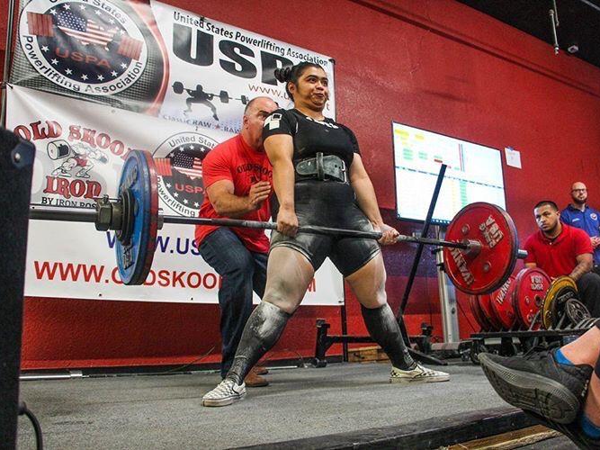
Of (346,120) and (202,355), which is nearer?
(202,355)

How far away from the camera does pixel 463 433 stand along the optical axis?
1201 millimetres

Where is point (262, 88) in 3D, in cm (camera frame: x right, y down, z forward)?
(-24, -88, 333)

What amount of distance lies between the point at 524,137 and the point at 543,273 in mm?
2229

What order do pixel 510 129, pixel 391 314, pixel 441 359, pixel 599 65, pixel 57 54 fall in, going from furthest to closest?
1. pixel 599 65
2. pixel 510 129
3. pixel 441 359
4. pixel 57 54
5. pixel 391 314

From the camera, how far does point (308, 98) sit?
2.03m

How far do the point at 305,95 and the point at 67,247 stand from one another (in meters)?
1.40

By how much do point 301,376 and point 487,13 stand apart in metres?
4.16

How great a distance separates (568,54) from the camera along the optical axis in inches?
225

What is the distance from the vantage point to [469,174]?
13.1 feet

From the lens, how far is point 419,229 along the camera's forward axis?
395 cm

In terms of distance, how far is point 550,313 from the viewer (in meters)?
2.90

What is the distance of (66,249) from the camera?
2529 mm

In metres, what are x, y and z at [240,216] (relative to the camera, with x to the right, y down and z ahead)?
(-0.25, -0.04, 2.17)

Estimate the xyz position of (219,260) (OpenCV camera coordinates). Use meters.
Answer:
(-0.32, 0.14, 2.09)

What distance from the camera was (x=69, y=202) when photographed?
2.59 metres

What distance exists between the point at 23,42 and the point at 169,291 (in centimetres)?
146

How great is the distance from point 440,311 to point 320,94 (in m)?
2.58

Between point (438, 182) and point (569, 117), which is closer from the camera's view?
point (438, 182)

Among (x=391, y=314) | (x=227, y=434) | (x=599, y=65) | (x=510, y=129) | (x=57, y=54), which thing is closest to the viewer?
(x=227, y=434)

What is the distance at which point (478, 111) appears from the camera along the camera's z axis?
15.5ft

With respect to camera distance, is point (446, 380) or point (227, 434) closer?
point (227, 434)

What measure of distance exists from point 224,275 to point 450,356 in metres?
2.04
